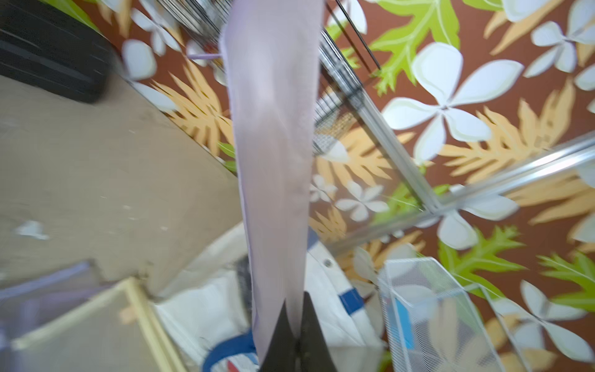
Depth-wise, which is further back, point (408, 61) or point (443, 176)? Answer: Point (443, 176), I'd say.
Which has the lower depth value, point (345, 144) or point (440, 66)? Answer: Point (440, 66) sits closer.
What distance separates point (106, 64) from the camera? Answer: 400 millimeters or so.
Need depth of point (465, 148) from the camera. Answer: I'd say 456 millimeters.
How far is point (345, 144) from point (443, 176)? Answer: Roughly 251 millimeters in a straight line.
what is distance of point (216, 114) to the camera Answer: Depth: 518 millimeters.
